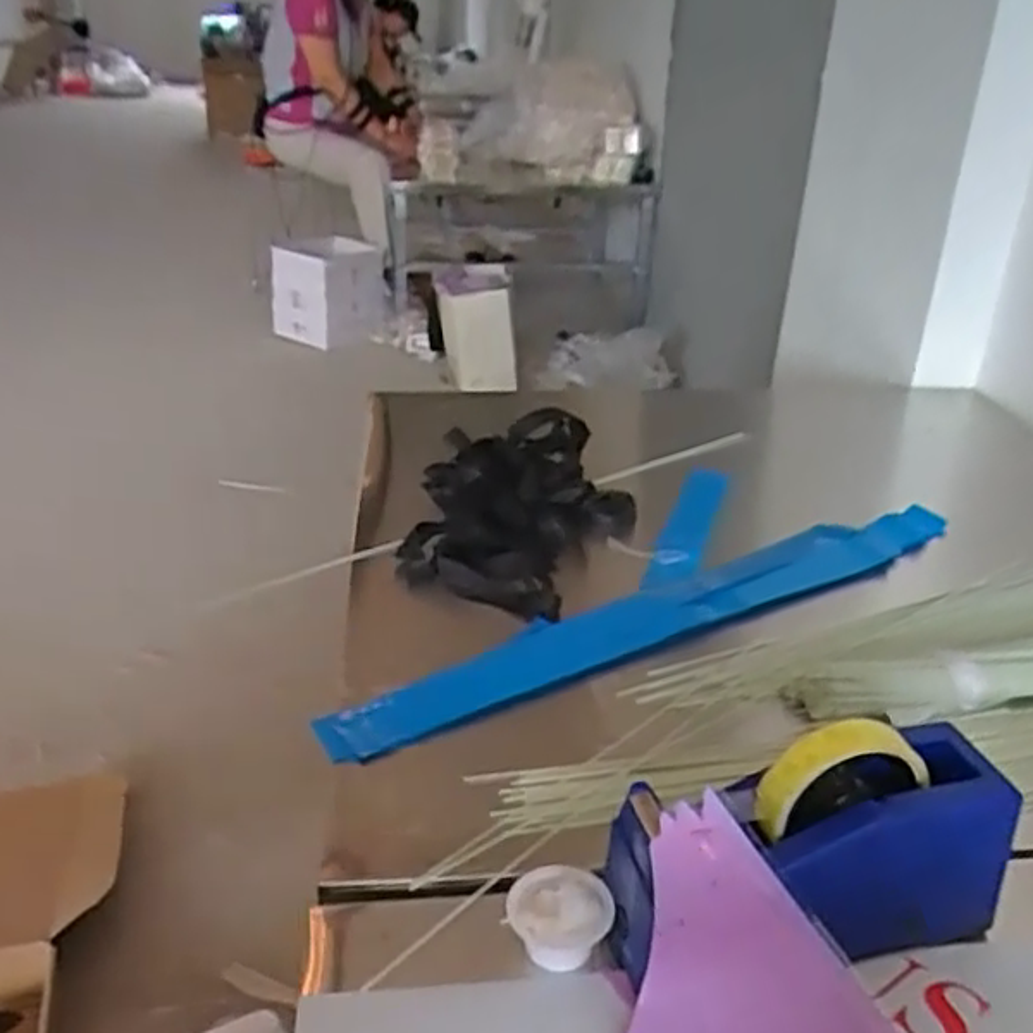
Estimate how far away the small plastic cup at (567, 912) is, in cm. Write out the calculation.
Edges: (505, 918), (614, 918)
Physical size ≈ 5.8 cm
Size in the image = 614 − 505 = 109 px
Focal length ≈ 1010 px
Distance from the camera = focal length × physical size ÷ size in the image = 1010 × 5.8 ÷ 109 = 53.7 cm
